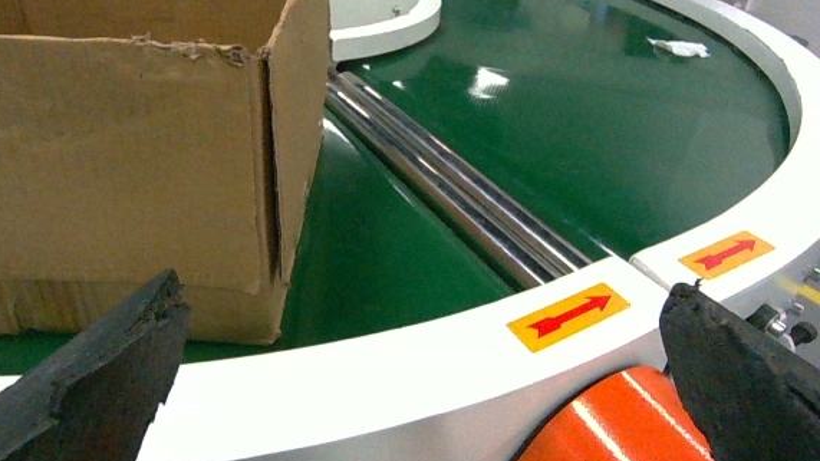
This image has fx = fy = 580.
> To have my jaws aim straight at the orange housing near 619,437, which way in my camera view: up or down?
down
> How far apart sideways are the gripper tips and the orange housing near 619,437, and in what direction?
11.5 centimetres right
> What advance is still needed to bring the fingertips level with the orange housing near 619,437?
approximately 10.3 centimetres
